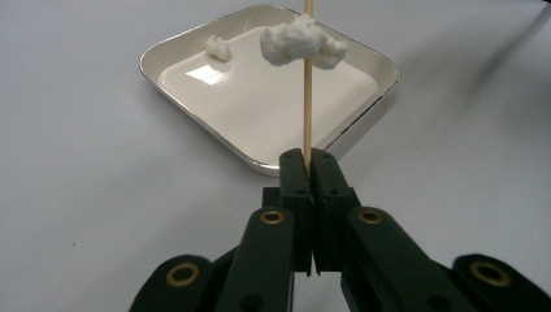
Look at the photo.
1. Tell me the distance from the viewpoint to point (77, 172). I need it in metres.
0.158 m.
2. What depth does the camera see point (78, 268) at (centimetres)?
The camera is 12.8 cm from point (78, 268).
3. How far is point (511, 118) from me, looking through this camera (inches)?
Somewhere near 8.6 in.
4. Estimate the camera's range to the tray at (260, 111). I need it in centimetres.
It's 19.8 cm away.
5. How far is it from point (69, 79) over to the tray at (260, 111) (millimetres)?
It's about 143 mm.
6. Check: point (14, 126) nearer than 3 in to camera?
no
